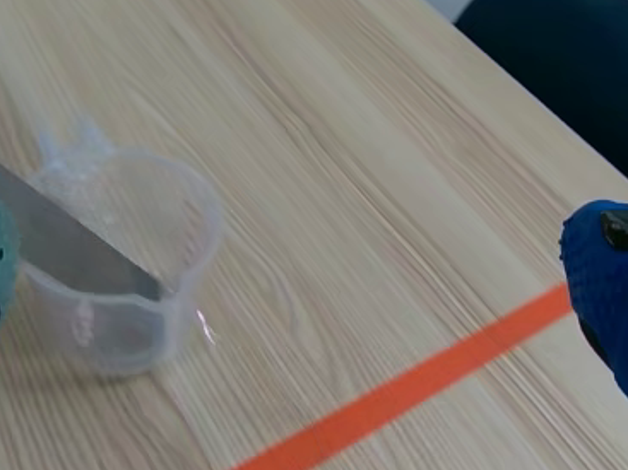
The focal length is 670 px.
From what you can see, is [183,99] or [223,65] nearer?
[183,99]

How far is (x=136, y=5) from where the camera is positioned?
1.824 feet

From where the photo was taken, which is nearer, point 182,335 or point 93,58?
point 182,335

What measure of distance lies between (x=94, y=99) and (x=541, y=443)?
1.203 ft

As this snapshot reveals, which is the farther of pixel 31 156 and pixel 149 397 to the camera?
pixel 31 156

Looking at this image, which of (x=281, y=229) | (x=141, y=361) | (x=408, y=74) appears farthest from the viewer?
(x=408, y=74)

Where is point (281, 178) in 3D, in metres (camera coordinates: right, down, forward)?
(-0.022, -0.039, 0.460)

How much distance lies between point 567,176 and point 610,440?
0.715 ft

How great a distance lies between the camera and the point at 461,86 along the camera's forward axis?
56.6cm

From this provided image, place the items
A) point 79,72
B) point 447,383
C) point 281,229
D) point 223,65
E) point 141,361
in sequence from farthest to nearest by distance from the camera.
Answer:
1. point 223,65
2. point 79,72
3. point 281,229
4. point 447,383
5. point 141,361

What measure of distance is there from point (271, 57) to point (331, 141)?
0.103 m

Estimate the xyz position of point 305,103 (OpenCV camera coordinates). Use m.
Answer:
(-0.006, -0.102, 0.515)

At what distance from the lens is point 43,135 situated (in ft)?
1.463

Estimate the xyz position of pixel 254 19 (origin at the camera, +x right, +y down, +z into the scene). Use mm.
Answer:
(-51, -186, 575)

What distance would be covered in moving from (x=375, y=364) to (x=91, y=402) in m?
0.151

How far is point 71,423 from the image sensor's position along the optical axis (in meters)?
0.331

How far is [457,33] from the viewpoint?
621mm

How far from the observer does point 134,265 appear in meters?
0.367

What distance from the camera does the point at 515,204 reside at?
0.485m

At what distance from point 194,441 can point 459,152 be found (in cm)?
29.4

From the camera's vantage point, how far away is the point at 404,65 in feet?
1.875

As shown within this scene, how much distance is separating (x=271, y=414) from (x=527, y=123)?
338 millimetres

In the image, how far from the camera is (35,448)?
321mm
